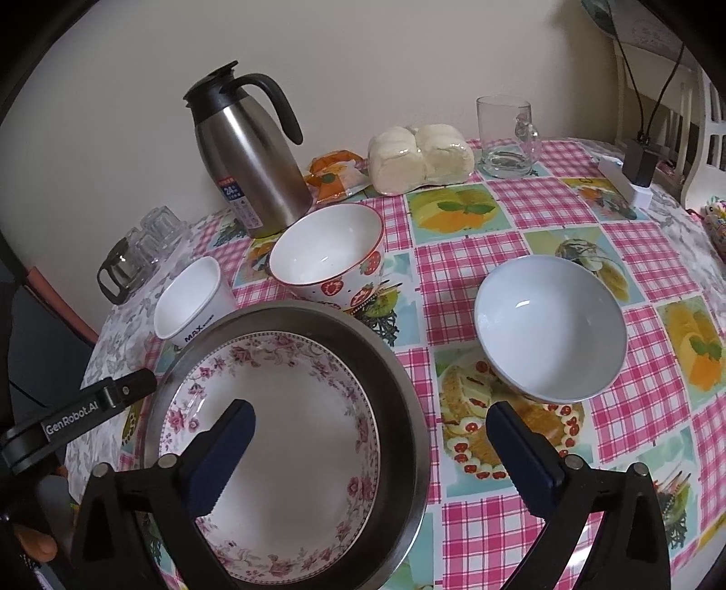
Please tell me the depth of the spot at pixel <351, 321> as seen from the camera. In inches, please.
The spot at pixel <351, 321> sits about 7.2 in away.
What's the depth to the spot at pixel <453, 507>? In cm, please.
Its depth is about 14.8 cm.
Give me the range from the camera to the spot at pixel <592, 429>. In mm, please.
The camera is 143 mm from the spot at pixel <592, 429>.
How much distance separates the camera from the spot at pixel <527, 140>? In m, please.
Looks like 0.268 m.
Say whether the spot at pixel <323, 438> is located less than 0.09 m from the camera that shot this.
No
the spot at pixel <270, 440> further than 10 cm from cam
Yes
